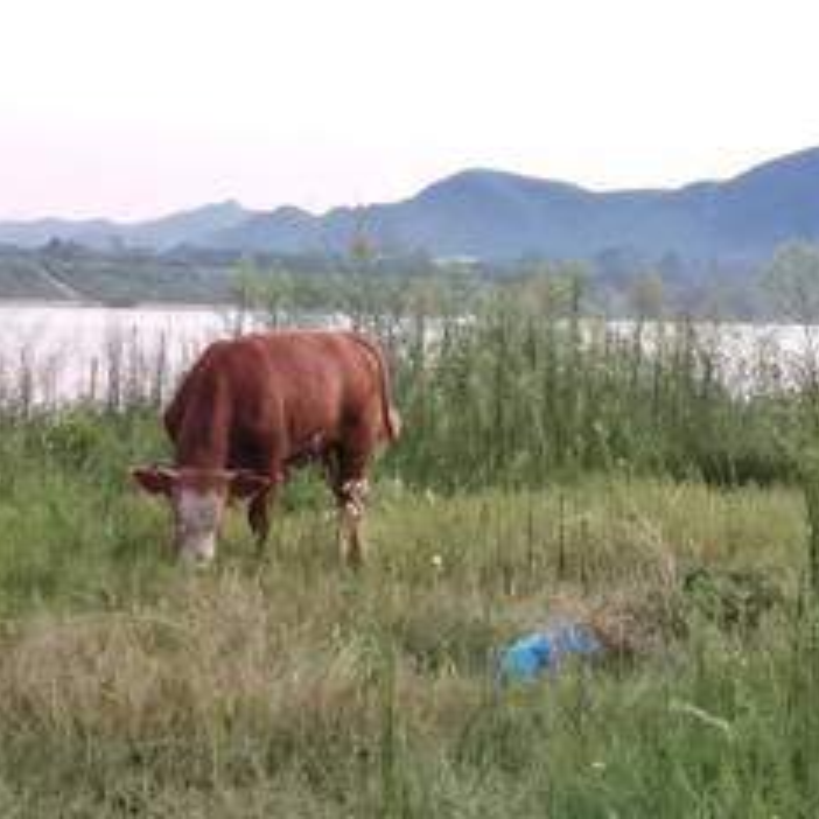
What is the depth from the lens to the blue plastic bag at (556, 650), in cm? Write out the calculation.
Edges: (497, 667), (598, 632)
Actual span parallel to the image plane ≈ 39.3 cm
Span in pixels = √((598 - 497)² + (667 - 632)²) = 107 px
Focal length ≈ 1840 px
Depth = focal length × actual span / span in pixels = 1840 × 39.3 / 107 = 675.8 cm
